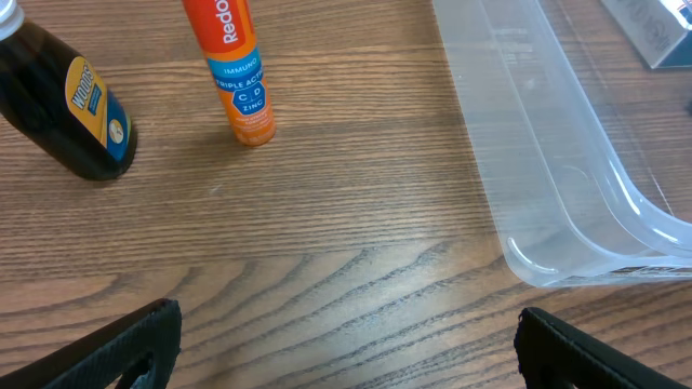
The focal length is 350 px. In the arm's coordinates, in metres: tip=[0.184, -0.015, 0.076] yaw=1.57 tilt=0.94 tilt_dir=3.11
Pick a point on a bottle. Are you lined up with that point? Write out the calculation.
Bottle: at (61, 107)
Where the gripper would land if lowered straight down: (338, 347)
Gap right in the picture ≈ -0.133 m
Gap up in the picture ≈ 0.099 m
Picture right, in the arm's axes = (cos(yaw), sin(yaw)) = (cos(1.57), sin(1.57)) = (0.001, 1.000)
Picture up, in the arm's axes = (-sin(yaw), cos(yaw)) = (-1.000, 0.001)
Move = gap right · picture right + gap up · picture up = -0.133 · (0.001, 1.000) + 0.099 · (-1.000, 0.001) = (-0.099, -0.133) m
Target = tip + move = (0.184, -0.015) + (-0.099, -0.133) = (0.085, -0.148) m
Length of the move = √((-0.099)² + (-0.133)²) = 0.166 m
Lined up (within 0.02 m)? 0.166 ≥ 0.02, so no
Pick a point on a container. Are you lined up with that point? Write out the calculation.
Container: at (577, 118)
Where the gripper would land if lowered straight down: (338, 347)
Gap right in the picture ≈ 0.094 m
Gap up in the picture ≈ 0.079 m
Picture right, in the arm's axes = (cos(yaw), sin(yaw)) = (cos(1.57), sin(1.57)) = (0.001, 1.000)
Picture up, in the arm's axes = (-sin(yaw), cos(yaw)) = (-1.000, 0.001)
Move = gap right · picture right + gap up · picture up = 0.094 · (0.001, 1.000) + 0.079 · (-1.000, 0.001) = (-0.079, 0.094) m
Target = tip + move = (0.184, -0.015) + (-0.079, 0.094) = (0.105, 0.079) m
Length of the move = √((-0.079)² + 0.094²) = 0.123 m
Lined up (within 0.02 m)? 0.123 ≥ 0.02, so no
